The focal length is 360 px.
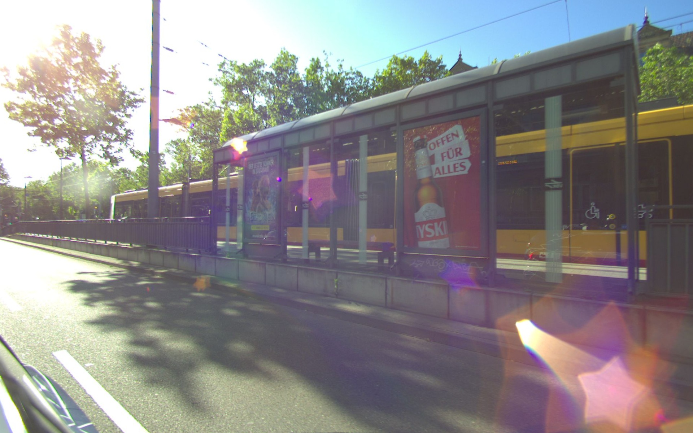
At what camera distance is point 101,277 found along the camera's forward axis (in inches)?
346

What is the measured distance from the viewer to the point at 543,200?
163 inches

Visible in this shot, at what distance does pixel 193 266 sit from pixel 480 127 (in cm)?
772

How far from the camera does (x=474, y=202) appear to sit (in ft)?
15.1

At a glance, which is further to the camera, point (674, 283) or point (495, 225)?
point (495, 225)

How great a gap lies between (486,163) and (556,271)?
1680 millimetres

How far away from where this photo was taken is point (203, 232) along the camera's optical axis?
30.4 ft

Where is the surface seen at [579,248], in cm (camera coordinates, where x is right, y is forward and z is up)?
(464, 700, -62)

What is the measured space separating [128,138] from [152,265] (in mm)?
12850

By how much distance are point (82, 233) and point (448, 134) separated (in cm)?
1827

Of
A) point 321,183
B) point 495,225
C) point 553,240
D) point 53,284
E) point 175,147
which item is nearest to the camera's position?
point 553,240

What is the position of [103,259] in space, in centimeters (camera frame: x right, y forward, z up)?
(-831, 1259, -149)

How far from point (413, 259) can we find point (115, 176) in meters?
87.2

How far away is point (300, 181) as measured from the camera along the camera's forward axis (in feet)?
22.5

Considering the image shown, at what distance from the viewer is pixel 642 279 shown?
13.7ft

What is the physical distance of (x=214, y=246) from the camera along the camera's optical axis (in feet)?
29.5

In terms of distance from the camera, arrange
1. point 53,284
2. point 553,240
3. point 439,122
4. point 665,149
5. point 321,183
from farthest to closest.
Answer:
point 321,183 → point 53,284 → point 665,149 → point 439,122 → point 553,240

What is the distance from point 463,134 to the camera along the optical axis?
4.76 meters

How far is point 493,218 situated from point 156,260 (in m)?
9.90

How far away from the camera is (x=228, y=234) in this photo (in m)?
8.60

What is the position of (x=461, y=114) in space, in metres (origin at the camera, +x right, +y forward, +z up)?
(1.61, 4.80, 1.30)

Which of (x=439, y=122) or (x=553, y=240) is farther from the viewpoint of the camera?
(x=439, y=122)
